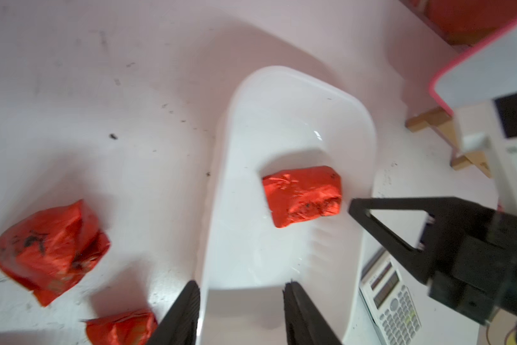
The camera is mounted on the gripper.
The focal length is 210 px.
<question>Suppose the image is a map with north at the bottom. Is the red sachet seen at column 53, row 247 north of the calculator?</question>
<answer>no</answer>
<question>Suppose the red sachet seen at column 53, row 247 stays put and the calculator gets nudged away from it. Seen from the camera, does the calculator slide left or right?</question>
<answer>right</answer>
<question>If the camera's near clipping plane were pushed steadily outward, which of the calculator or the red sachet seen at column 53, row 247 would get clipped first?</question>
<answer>the red sachet</answer>
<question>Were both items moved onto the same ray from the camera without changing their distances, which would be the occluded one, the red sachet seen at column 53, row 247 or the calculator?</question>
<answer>the calculator</answer>
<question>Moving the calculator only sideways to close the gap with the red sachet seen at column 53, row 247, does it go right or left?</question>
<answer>left</answer>
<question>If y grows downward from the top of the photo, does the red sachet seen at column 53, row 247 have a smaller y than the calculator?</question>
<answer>yes</answer>
